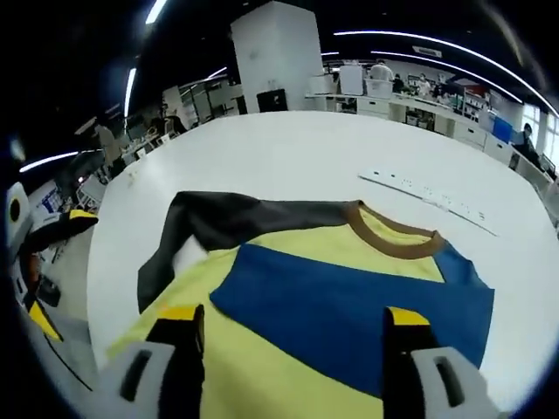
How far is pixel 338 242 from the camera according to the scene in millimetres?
210

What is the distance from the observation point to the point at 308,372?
11.3 centimetres

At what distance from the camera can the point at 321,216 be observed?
0.24 metres

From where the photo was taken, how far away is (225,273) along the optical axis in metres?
0.20

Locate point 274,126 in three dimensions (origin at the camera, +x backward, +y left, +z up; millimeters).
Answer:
(-707, 63, 415)

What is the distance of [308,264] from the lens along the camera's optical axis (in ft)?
0.63

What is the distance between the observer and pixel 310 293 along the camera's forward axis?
166mm

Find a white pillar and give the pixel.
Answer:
(276, 52)

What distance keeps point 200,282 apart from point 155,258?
110 mm

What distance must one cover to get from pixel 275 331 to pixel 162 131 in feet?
15.48

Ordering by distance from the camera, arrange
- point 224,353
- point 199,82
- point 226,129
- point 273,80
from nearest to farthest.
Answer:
point 224,353
point 226,129
point 273,80
point 199,82

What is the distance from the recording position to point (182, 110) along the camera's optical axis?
4225 mm

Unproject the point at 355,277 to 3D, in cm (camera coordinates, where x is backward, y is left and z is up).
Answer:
(-17.2, -6.7, -5.5)

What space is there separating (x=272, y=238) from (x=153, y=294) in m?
0.18

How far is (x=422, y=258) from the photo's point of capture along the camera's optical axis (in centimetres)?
16.8

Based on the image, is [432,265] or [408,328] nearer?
[408,328]

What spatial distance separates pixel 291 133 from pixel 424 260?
0.57m

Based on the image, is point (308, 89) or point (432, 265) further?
point (308, 89)
